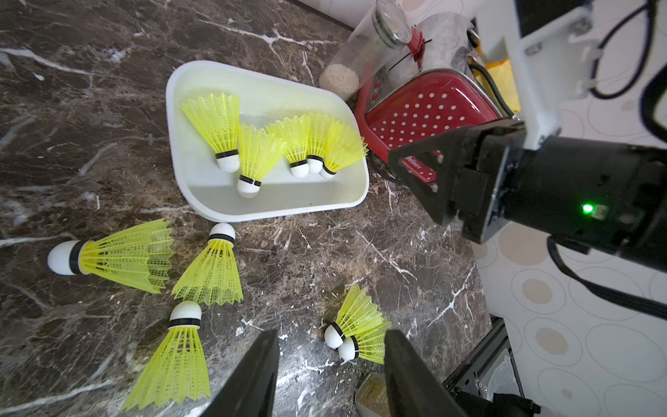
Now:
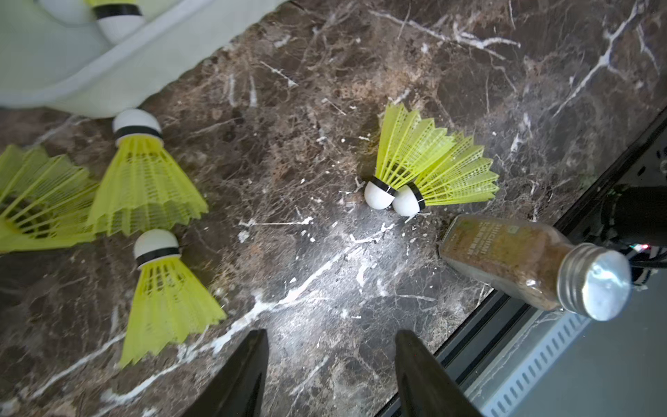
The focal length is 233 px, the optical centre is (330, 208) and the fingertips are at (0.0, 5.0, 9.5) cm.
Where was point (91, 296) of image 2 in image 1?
[101, 336]
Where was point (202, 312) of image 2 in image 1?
[203, 382]
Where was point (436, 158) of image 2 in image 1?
[372, 327]
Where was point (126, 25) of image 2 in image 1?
[250, 189]
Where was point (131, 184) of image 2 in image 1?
[211, 270]
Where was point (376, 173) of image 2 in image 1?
[336, 321]
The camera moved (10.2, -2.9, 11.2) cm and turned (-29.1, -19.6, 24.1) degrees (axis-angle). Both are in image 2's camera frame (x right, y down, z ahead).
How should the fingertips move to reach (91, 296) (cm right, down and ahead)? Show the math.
In image 1: (101, 336)
Lens distortion: small
Without the rotation = (101, 336) rotated by (29.1, 19.6, -24.1) degrees = (269, 240)
Disparity in x = 269 − 91 = 178 px
Pixels from centre = 269 − 330 = -61 px
Depth = (focal length × move right − pixels from centre × move ahead) / disparity = (233 × 10.2 − (-61) × 11.2) / 178 = (2376.6 − (-683.2)) / 178 = 3059.8 / 178 = 17.2 cm
Right of the camera ≈ -17.6 cm
Down from the camera ≈ 6.1 cm
Offset = (right, down, depth) − fingertips = (-17.6, 6.1, 17.2) − (0.0, 5.0, 9.5) = (-17.6, 1.1, 7.7) cm
Is that point where the fingertips would close? no
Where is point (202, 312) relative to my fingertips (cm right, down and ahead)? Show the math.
In image 1: (203, 382)
Lens distortion: small
Without the rotation = (203, 382) rotated by (29.1, 19.6, -24.1) degrees = (345, 247)
Disparity in x = 345 − 202 = 143 px
Pixels from centre = 345 − 330 = 15 px
Depth = (focal length × move right − pixels from centre × move ahead) / disparity = (233 × 10.2 − 15 × 11.2) / 143 = (2376.6 − 168) / 143 = 2208.6 / 143 = 15.4 cm
Right of the camera ≈ -8.4 cm
Down from the camera ≈ 6.5 cm
Offset = (right, down, depth) − fingertips = (-8.4, 6.5, 15.4) − (0.0, 5.0, 9.5) = (-8.4, 1.5, 5.9) cm
Is that point where the fingertips would close? no
